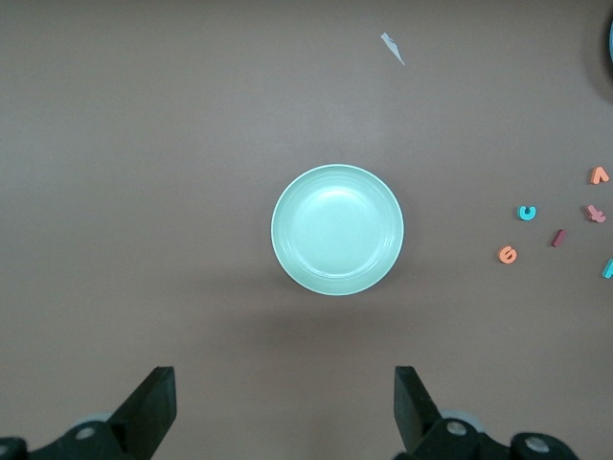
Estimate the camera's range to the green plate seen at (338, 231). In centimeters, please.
Approx. 57.0 centimeters.
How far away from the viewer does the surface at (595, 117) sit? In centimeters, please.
Approx. 55.2 centimeters.
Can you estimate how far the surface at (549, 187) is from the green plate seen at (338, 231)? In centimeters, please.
Approx. 33.1 centimeters.
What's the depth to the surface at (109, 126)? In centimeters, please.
Approx. 56.6 centimeters.
